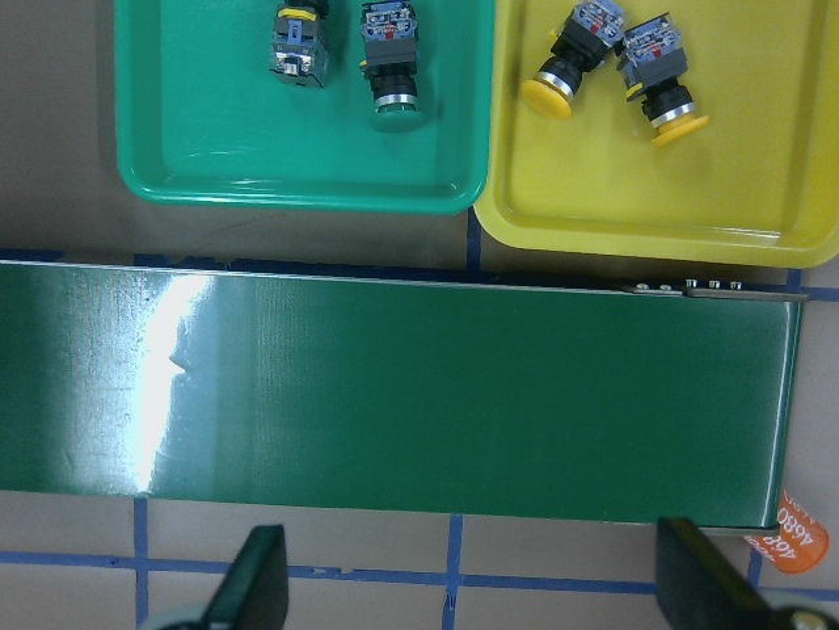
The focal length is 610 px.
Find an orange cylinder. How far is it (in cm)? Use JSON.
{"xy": [800, 545], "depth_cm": 44.7}
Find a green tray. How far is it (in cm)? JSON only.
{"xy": [211, 131], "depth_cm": 42.6}
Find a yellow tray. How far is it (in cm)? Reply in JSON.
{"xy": [743, 190], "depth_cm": 43.4}
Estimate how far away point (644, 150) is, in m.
0.432
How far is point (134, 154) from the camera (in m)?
0.411
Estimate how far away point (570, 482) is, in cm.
39.2
